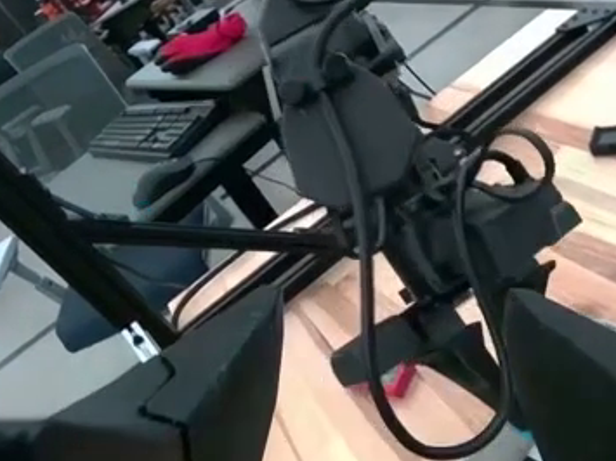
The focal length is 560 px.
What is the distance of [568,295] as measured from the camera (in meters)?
0.486

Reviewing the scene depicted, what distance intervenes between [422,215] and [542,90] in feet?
1.774

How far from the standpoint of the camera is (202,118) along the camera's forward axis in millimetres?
1091

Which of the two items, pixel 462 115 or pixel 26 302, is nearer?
pixel 462 115

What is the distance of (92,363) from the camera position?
260.8 cm

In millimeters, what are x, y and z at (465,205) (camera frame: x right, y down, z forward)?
(81, -13, 282)

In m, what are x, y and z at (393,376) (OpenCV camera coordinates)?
(0.078, 0.132, 0.507)

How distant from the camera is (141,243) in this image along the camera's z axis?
593 mm

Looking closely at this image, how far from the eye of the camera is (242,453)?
8.0 cm

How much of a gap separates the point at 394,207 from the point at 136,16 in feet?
12.386

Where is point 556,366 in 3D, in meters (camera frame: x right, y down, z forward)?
(0.037, 0.021, 0.083)

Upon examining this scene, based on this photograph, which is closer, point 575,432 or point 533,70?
point 575,432

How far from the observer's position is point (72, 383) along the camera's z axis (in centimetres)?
258.2

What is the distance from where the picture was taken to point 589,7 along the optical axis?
2.616 ft

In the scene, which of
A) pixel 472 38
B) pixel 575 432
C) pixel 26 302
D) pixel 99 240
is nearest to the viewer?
pixel 575 432

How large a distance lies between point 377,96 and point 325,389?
36.8 centimetres

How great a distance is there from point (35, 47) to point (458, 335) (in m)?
2.244

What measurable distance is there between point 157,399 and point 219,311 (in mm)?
672

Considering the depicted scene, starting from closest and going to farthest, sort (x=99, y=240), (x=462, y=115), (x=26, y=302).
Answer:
(x=99, y=240)
(x=462, y=115)
(x=26, y=302)

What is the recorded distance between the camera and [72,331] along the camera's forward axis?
5.516ft

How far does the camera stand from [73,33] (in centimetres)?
222.6

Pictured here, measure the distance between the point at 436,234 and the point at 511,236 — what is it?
0.041m

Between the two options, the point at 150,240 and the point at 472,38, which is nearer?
the point at 150,240
